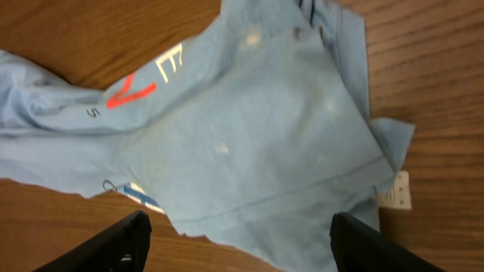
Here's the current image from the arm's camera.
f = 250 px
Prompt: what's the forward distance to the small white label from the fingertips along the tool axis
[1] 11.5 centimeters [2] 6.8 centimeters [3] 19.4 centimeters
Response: 2

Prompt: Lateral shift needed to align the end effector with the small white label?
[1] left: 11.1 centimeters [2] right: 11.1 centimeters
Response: 2

